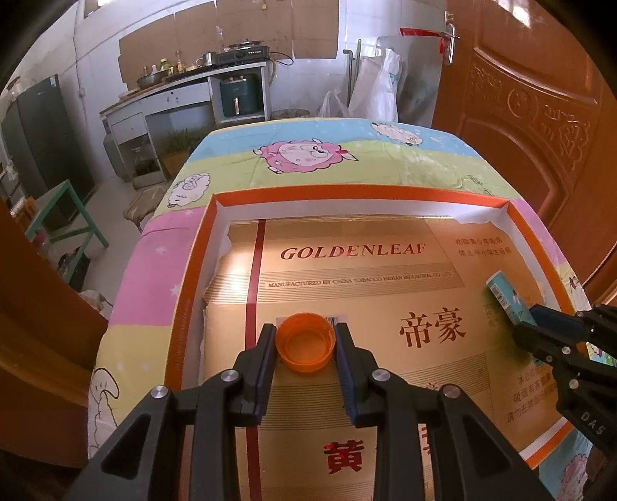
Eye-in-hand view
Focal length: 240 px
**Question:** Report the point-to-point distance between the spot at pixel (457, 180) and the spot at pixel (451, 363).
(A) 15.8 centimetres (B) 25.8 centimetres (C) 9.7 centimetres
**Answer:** (B)

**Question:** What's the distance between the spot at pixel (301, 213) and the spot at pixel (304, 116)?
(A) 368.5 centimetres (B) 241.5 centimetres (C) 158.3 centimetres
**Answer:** (C)

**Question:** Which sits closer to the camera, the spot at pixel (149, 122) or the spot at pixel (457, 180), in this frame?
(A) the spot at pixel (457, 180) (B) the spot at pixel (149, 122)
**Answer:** (A)

